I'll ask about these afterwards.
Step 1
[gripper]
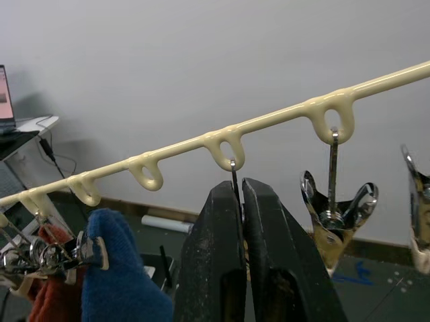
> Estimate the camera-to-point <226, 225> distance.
2.8 inches
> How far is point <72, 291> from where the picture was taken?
6.1 inches
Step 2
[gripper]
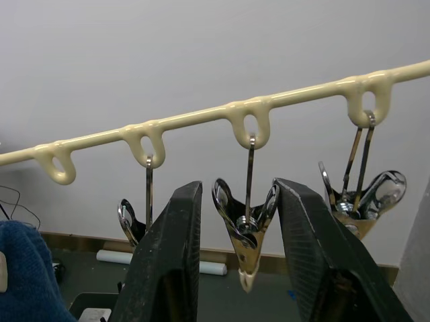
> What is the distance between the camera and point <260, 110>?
4.6 inches
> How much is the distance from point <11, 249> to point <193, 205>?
5.7 inches
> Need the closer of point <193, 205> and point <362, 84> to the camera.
Point <193, 205>
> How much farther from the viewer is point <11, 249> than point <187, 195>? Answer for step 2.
2.7 inches
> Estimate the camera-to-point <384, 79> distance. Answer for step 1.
4.4 inches
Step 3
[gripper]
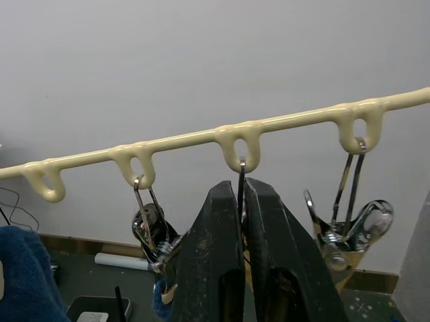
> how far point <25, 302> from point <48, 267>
0.9 inches
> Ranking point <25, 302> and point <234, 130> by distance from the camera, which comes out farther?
Point <25, 302>
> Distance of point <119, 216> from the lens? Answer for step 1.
7.1 inches
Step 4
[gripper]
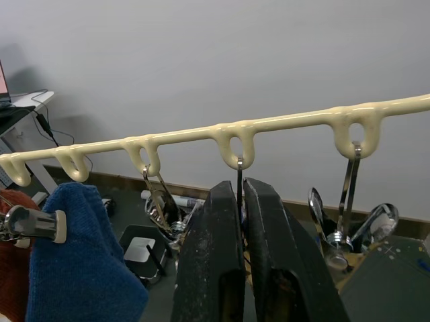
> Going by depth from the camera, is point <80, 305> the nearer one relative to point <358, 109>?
Nope
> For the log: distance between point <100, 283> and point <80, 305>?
0.7 inches
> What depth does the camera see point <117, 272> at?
7.8 inches
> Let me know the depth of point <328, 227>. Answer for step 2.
2.7 inches
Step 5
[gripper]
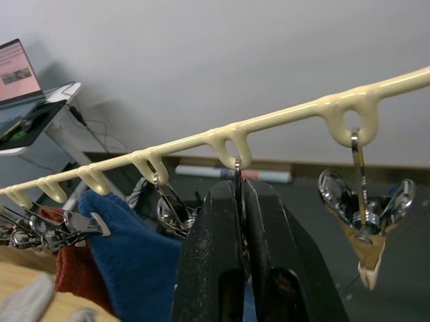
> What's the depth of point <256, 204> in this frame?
3.1 inches
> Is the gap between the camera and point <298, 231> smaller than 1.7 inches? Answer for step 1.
Nope
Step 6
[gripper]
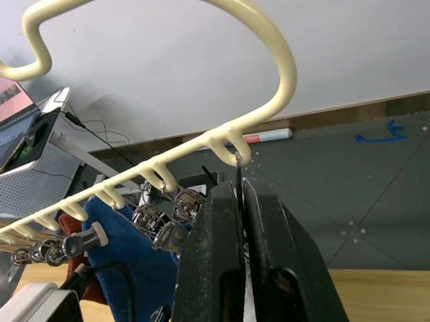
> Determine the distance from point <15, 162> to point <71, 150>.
8.0 inches
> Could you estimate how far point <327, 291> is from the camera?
2.4 inches
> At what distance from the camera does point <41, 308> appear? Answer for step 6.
5.2 inches
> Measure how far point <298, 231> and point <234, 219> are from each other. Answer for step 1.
0.7 inches
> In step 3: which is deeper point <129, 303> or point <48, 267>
Point <129, 303>
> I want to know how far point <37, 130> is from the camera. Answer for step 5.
35.9 inches
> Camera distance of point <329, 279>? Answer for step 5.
2.4 inches
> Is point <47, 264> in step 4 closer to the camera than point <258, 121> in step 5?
Nope
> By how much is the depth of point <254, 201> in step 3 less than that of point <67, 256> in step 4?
3.6 inches
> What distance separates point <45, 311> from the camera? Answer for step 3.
6.5 inches
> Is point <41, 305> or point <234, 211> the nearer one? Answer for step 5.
Point <234, 211>
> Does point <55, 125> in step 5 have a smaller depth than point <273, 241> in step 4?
Nope
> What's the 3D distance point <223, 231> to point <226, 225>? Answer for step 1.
0.1 inches
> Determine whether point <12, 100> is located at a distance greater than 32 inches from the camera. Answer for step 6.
Yep
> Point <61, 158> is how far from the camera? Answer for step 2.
5.9 inches
